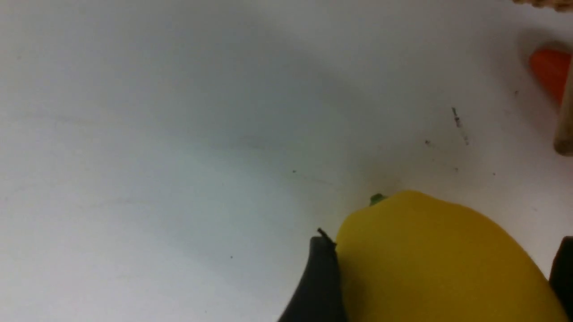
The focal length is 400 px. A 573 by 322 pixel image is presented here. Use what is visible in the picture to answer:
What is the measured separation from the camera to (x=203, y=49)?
14.2cm

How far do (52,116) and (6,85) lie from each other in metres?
0.02

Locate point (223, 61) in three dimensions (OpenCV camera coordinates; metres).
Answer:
(-0.023, -0.037, 0.143)

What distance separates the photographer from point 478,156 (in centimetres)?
15.0

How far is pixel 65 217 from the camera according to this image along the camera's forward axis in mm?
147

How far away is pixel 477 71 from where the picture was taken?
14.6cm

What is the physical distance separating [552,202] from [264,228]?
10.9 centimetres

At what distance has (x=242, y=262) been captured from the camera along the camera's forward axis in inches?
5.92

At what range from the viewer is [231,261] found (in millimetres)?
150

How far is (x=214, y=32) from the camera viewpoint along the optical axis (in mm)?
142

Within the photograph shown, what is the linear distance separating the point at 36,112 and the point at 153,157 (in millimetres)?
43

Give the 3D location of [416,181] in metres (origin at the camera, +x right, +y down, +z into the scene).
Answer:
(0.047, 0.006, 0.150)

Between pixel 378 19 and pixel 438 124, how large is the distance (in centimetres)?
4.4

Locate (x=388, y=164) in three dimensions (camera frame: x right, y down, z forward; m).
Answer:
(0.037, -0.001, 0.149)

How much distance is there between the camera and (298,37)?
143 millimetres

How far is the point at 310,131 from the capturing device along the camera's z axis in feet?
0.48

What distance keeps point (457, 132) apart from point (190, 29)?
0.10m

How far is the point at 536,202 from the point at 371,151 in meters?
0.07
